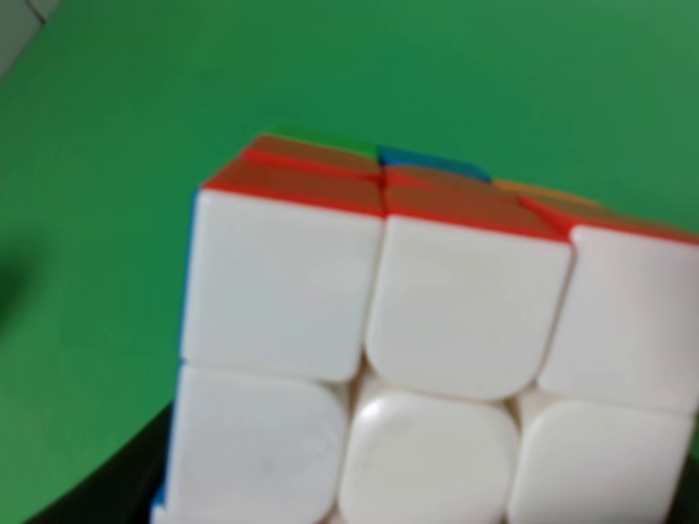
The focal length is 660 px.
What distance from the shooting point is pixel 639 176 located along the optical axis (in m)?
0.361

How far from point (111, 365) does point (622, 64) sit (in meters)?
0.345

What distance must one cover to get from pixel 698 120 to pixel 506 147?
0.103 metres

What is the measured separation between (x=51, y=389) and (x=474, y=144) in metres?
0.286

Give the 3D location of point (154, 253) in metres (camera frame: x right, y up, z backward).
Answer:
(-0.121, 0.003, -0.416)

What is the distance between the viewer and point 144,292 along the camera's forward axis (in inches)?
15.93

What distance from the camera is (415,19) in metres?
0.447

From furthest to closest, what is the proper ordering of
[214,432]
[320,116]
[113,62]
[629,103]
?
[113,62], [320,116], [629,103], [214,432]

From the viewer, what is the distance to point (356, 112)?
0.425 meters

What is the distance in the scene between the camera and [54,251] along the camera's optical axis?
43.6cm

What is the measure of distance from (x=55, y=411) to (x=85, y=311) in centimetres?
6.1

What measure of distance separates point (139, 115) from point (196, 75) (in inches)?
1.92

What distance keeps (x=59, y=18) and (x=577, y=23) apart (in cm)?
40.0

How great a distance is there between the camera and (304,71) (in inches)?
17.77

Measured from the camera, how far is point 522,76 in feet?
1.332

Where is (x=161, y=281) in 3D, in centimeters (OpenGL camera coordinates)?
(-11.4, -1.4, -40.5)

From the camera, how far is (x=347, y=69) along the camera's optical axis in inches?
17.44

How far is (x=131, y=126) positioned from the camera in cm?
47.0

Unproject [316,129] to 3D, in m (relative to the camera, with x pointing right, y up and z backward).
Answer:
(-0.021, 0.083, -0.428)

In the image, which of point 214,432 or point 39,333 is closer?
point 214,432

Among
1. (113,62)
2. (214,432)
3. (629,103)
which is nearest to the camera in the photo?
(214,432)

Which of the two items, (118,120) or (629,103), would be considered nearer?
(629,103)

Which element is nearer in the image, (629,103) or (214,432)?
(214,432)
